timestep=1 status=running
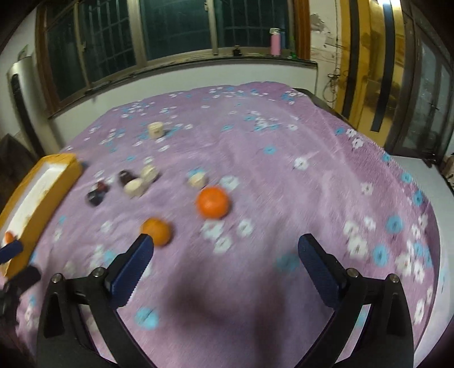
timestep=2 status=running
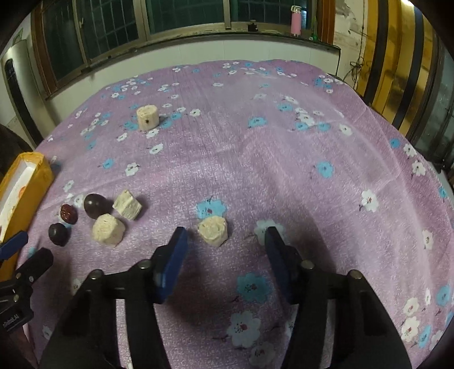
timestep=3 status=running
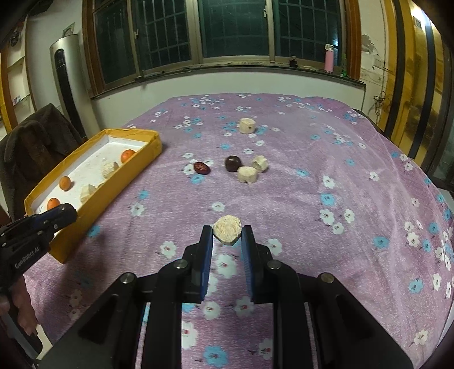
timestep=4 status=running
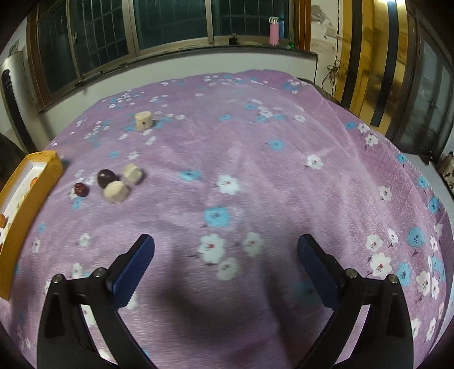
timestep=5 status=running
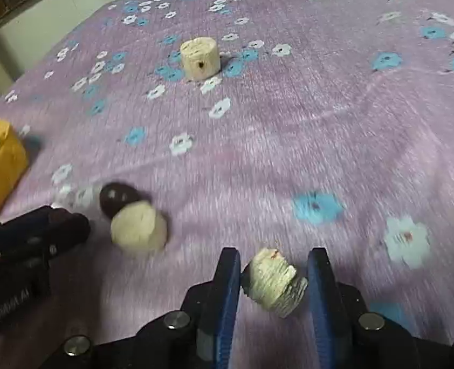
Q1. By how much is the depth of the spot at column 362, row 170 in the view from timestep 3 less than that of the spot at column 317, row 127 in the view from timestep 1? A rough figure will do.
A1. 58 mm

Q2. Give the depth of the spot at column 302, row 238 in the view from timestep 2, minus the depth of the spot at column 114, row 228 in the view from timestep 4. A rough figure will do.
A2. -36 mm

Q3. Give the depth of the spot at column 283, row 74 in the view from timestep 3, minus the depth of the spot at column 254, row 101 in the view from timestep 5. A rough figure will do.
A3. 819 mm

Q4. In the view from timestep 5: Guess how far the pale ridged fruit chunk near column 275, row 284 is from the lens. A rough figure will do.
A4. 117 mm

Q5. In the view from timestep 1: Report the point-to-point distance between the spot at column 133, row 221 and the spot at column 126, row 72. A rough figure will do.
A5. 1534 mm

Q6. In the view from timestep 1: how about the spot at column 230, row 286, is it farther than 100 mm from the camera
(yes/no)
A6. Yes

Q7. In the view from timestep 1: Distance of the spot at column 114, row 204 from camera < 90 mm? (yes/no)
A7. No

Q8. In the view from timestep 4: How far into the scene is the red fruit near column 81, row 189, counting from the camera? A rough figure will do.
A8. 174 mm

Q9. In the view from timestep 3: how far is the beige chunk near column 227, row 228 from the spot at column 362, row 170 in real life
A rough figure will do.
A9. 283 mm

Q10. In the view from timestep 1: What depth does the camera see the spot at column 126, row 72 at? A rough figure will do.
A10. 1072 mm

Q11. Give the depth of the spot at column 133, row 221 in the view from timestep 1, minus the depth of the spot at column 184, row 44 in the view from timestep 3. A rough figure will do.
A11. -973 mm

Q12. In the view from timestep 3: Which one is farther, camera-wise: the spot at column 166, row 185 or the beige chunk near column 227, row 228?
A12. The spot at column 166, row 185

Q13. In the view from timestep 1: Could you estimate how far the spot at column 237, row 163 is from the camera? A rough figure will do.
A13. 239 mm

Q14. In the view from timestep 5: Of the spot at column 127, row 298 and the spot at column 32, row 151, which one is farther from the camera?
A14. The spot at column 32, row 151

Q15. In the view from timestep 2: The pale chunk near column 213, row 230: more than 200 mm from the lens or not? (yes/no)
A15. No

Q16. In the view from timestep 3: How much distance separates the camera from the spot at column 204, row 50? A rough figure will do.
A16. 1132 mm

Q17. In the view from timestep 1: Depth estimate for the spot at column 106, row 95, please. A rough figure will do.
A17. 1082 mm

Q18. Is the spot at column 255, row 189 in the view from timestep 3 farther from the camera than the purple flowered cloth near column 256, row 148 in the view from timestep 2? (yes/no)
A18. Yes

